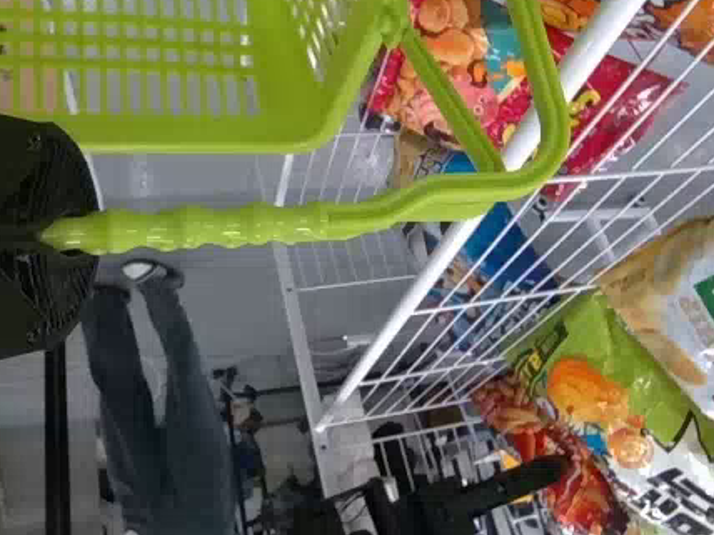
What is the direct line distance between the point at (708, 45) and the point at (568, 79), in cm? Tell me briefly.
As the crow flies, the point at (708, 45) to the point at (568, 79) is 22.5 cm.
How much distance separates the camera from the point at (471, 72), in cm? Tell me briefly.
The point at (471, 72) lies at roughly 57.4 cm from the camera.
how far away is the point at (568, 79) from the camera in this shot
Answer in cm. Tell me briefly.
The distance from the camera to the point at (568, 79) is 25.2 cm.
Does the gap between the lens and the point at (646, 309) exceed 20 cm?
Yes.
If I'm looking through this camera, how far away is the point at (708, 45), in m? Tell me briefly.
The point at (708, 45) has a depth from the camera of 0.415 m.
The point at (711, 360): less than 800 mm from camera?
Yes.
